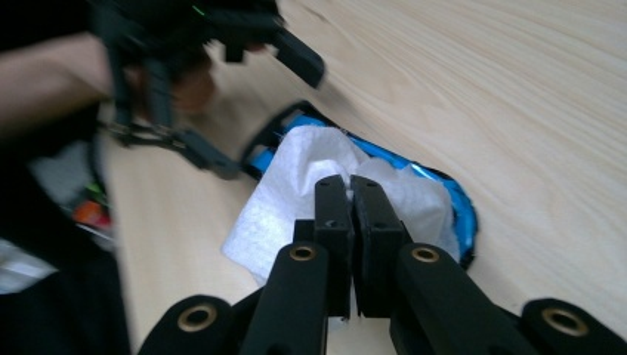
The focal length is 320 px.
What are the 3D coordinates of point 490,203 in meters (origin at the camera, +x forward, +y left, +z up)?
(0.186, -0.103, -0.015)

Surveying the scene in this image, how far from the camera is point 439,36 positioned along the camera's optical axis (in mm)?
278

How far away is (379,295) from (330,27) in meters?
0.31

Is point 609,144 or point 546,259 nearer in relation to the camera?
point 546,259

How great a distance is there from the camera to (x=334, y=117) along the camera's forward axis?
0.846 feet

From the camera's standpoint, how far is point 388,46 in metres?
0.29

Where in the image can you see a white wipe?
(311, 184)

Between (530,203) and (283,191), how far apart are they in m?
0.15

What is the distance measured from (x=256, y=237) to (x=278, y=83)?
8.85 inches

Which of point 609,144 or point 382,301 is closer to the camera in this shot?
point 382,301

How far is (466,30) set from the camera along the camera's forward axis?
273mm

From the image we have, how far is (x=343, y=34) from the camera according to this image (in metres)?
0.32

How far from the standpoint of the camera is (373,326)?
0.548ft

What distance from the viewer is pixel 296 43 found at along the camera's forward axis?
22.1 centimetres

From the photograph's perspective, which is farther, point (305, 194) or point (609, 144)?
point (609, 144)

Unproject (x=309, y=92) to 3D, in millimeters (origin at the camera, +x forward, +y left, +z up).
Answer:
(283, 3, 75)

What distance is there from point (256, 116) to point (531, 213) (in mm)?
215

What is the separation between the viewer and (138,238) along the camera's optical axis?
243 millimetres
